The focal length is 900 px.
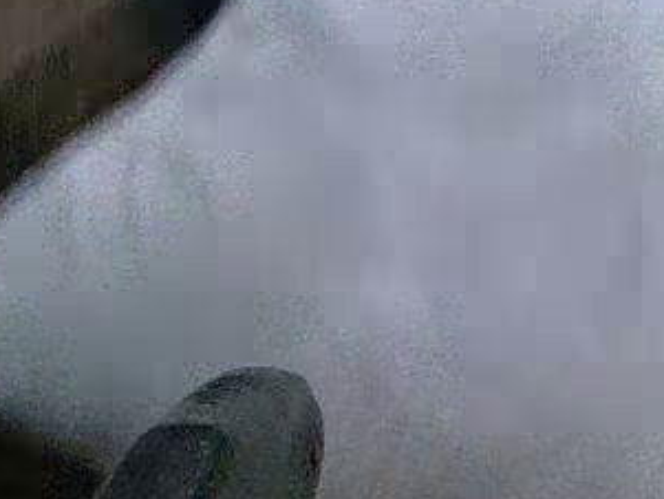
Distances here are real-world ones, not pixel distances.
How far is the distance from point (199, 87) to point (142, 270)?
4.2 centimetres

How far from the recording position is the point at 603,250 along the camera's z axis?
183 millimetres

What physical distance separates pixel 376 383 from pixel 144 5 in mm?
111

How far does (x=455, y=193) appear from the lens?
0.589 feet

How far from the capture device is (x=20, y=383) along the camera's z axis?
0.547ft

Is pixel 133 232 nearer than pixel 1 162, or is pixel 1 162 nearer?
pixel 133 232

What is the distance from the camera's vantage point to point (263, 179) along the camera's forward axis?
0.18m

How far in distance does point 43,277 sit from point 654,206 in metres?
0.12

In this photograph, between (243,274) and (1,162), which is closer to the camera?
(243,274)

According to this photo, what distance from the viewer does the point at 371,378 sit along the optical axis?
17.1 cm

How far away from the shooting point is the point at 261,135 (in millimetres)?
182

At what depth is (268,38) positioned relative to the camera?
0.20 meters

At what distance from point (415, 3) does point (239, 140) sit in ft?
0.17

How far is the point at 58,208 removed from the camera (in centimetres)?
17.7

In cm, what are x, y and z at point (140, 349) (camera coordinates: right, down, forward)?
(-3.4, 1.8, 16.8)

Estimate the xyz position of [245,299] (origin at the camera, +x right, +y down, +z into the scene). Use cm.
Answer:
(-1.5, 0.9, 17.0)

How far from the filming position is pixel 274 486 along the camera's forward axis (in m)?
0.09

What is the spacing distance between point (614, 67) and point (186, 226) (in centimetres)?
9.9

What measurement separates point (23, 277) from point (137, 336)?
23 mm

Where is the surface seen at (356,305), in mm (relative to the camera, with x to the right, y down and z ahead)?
(5, 11, 172)
